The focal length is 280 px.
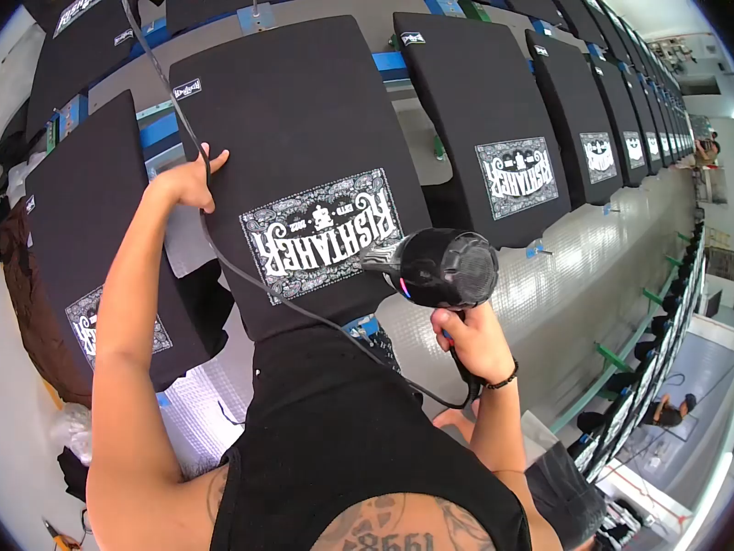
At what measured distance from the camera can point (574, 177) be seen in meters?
0.66

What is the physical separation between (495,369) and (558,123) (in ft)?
2.56

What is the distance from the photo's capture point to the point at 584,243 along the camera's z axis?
6.146 ft

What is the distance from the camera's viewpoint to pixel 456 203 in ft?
2.03

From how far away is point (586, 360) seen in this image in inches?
86.73

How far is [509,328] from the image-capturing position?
176.1 cm

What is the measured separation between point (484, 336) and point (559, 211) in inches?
24.78

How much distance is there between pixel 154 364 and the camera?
0.44 m

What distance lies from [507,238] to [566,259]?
1728 mm

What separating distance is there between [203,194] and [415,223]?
38.2cm

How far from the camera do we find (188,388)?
122.2cm

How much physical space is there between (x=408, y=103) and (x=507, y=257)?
1103mm

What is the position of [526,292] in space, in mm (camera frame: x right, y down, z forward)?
(1118, 115, 1752)

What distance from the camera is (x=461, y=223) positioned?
618 millimetres

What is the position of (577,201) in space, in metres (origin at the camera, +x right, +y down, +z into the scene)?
(0.658, -0.230, 0.678)

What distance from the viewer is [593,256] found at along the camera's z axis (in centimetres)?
195.2

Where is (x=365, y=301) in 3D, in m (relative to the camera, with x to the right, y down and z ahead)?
(-0.004, 0.052, 0.570)
